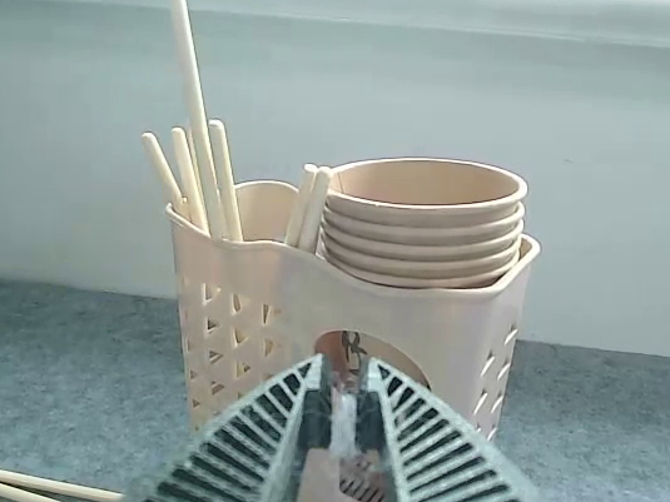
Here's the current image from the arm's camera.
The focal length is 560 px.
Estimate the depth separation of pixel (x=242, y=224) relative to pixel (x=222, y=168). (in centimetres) Around 4.5 cm
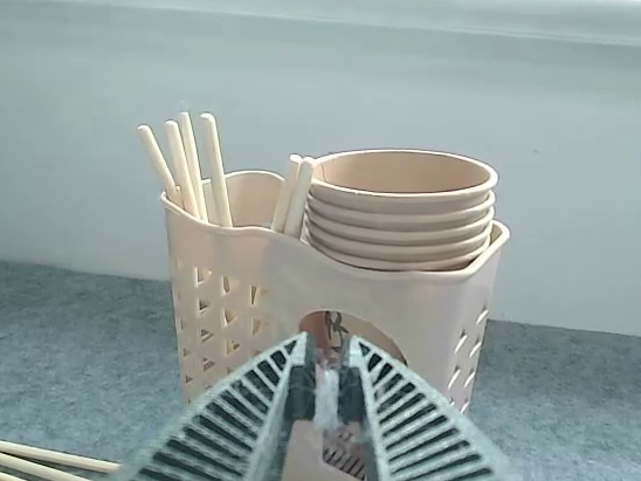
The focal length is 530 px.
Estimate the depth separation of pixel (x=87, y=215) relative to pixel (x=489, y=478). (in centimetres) Around 43.9 cm
